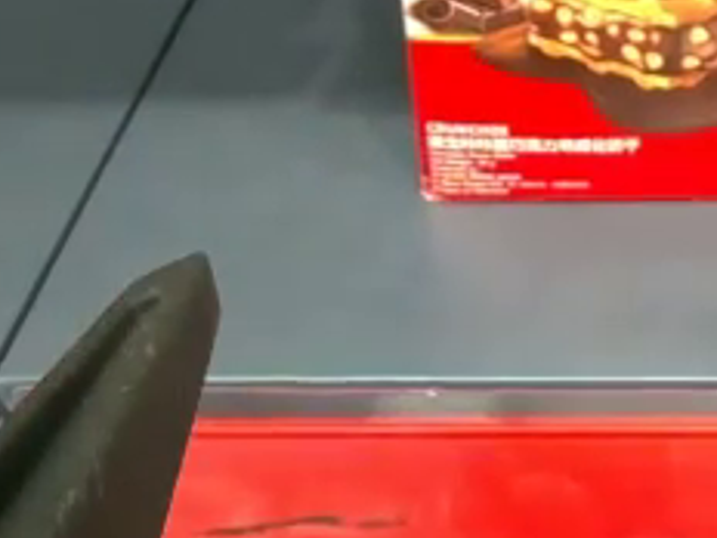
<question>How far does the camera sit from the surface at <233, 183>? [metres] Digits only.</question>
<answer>0.311</answer>
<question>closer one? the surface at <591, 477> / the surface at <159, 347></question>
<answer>surface at <159, 347></answer>
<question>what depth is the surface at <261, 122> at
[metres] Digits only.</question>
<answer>0.336</answer>
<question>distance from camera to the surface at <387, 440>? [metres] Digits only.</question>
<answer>0.228</answer>
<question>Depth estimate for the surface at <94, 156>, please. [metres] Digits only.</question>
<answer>0.329</answer>
